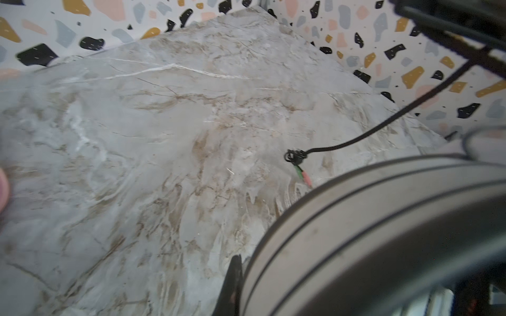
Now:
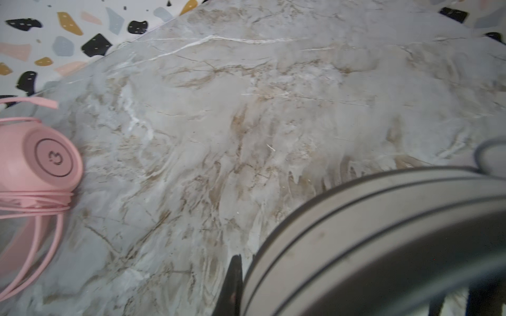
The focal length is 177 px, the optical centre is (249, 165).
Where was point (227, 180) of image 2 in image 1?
[187, 202]
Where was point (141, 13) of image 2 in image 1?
[97, 31]
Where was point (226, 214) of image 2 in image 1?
[186, 236]
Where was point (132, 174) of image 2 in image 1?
[78, 199]
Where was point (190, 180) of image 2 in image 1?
[149, 203]
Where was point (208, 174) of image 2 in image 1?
[168, 197]
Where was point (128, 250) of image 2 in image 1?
[69, 286]
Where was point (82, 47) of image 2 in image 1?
[18, 55]
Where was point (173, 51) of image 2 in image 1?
[133, 73]
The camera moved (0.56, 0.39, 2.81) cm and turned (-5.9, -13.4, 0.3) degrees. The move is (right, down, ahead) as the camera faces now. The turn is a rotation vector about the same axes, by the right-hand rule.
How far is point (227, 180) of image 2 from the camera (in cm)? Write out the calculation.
In image 1: (187, 202)
Lens distortion: small
Corrected for the turn = (187, 202) rotated by (5.9, 13.4, -0.3) degrees = (231, 182)
Shift in x = 231 − 227 = 4 px, too small to triangulate
Depth ≈ 27.4 cm
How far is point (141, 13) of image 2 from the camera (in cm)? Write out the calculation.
In image 1: (97, 31)
Lens distortion: small, but non-square pixels can throw off triangulation
Depth ≈ 41.1 cm
